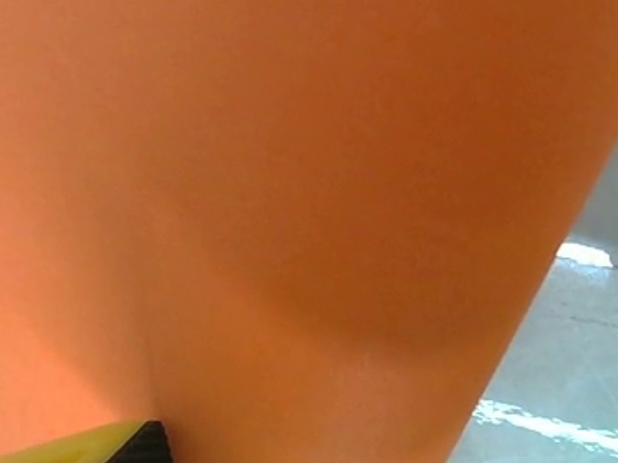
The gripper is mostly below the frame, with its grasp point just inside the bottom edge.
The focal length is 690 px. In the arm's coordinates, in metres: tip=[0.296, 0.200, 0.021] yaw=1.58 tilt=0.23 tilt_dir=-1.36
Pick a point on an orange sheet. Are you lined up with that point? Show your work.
Orange sheet: pixel (284, 56)
Going straight down, the gripper lands at: (413, 423)
Gap right in the picture ≈ -0.015 m
Gap up in the picture ≈ 0.053 m
Picture right, in the arm's axes = (cos(yaw), sin(yaw)) = (cos(1.58), sin(1.58)) = (-0.009, 1.000)
Picture up, in the arm's axes = (-sin(yaw), cos(yaw)) = (-1.000, -0.009)
Move = gap right · picture right + gap up · picture up = -0.015 · (-0.009, 1.000) + 0.053 · (-1.000, -0.009) = (-0.053, -0.015) m
Goal = tip + move = (0.296, 0.200) + (-0.053, -0.015) = (0.243, 0.185) m
Length of the move = √((-0.053)² + (-0.015)²) = 0.055 m
Lined up (within 0.02 m)? 0.055 ≥ 0.02, so no
